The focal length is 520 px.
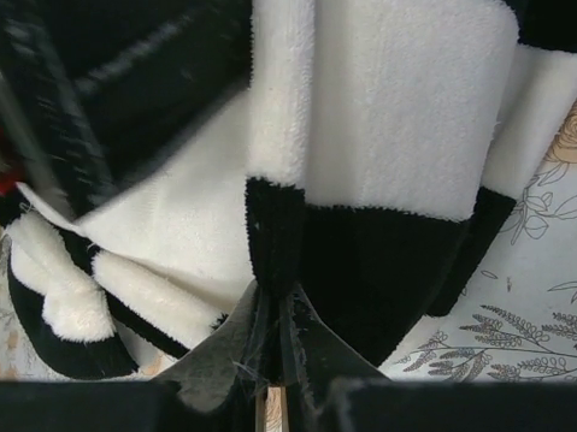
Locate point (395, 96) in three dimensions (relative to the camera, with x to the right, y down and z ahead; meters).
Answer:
(0.029, -0.032, 0.141)

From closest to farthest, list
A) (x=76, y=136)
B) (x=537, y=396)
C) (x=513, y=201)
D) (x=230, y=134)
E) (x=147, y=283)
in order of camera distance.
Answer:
(x=537, y=396), (x=76, y=136), (x=230, y=134), (x=147, y=283), (x=513, y=201)

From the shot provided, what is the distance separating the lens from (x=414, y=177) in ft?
0.49

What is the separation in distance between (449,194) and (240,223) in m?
0.06

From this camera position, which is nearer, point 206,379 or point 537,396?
point 537,396

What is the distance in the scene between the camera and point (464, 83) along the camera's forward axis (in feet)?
0.47

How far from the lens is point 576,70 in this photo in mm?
211

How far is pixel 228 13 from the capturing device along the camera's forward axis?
13.0cm

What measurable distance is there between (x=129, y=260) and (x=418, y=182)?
0.10 m

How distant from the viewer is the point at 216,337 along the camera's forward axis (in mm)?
98

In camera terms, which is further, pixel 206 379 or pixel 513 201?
pixel 513 201

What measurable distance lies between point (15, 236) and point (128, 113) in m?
0.13

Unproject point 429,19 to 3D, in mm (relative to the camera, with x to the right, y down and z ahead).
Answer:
(37, -51, 137)

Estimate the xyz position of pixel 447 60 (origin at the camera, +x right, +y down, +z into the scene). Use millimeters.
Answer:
(43, -42, 141)

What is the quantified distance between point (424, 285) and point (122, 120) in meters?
0.10

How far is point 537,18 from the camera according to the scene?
21.2cm

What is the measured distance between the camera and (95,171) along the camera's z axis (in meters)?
0.10

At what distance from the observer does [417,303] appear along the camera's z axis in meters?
0.16

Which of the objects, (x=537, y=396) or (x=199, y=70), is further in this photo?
(x=199, y=70)

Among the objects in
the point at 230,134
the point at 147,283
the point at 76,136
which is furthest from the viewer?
the point at 147,283

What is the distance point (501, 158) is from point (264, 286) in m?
0.14

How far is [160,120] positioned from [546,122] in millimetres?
168

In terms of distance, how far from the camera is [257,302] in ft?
0.39
